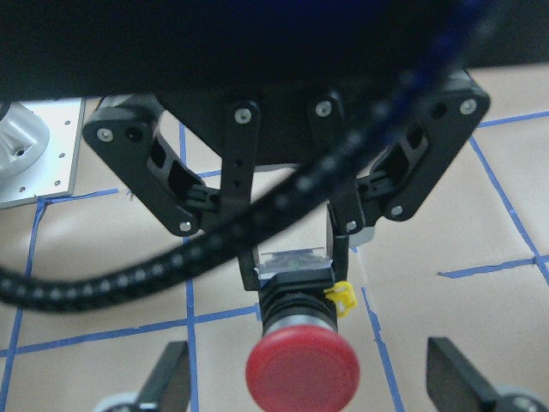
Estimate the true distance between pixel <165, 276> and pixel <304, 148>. around 7.3 cm
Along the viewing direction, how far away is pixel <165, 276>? around 11.3 cm
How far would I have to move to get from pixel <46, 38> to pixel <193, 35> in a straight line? around 3.1 cm
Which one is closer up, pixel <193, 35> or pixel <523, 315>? pixel <193, 35>
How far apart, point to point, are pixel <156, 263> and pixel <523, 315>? around 53.0 cm
